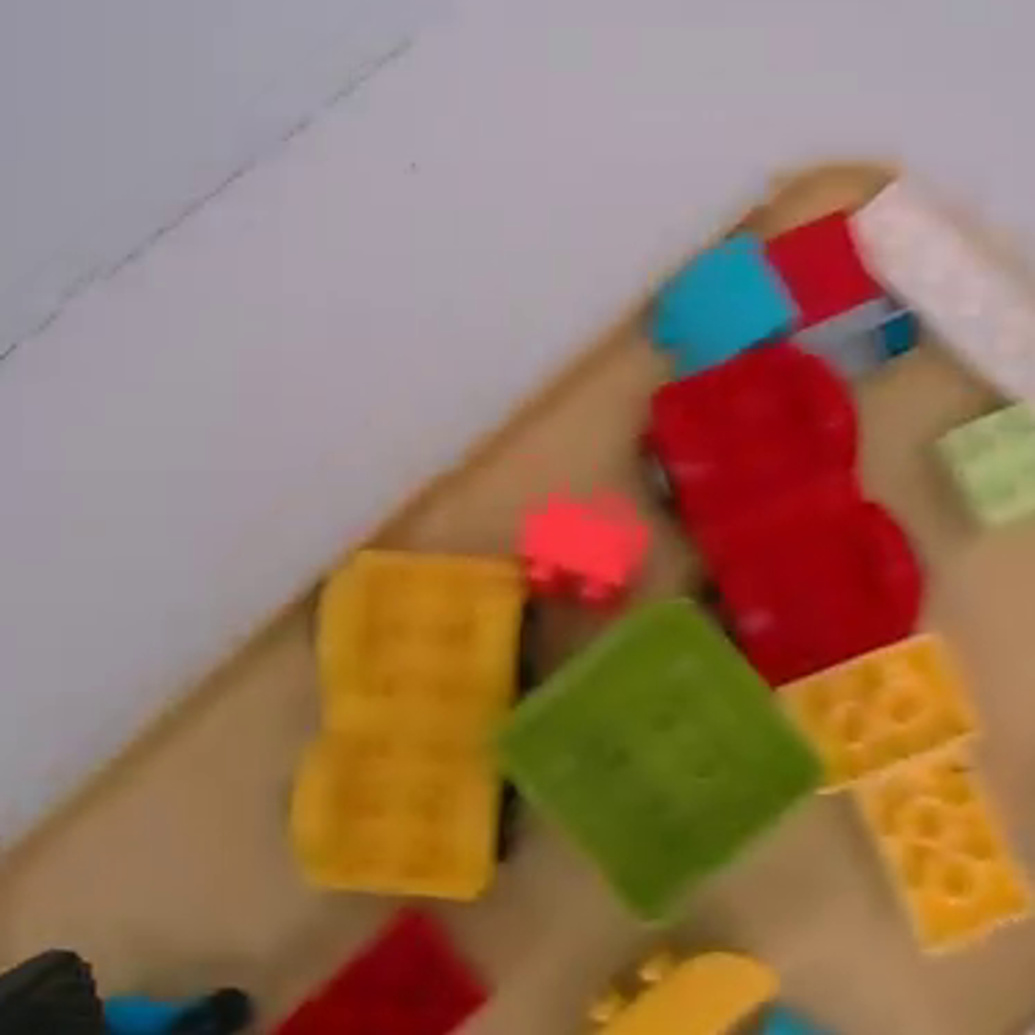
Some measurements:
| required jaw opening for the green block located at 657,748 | 6 cm |
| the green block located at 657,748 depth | 28 cm |
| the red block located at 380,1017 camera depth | 28 cm |
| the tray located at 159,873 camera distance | 32 cm |
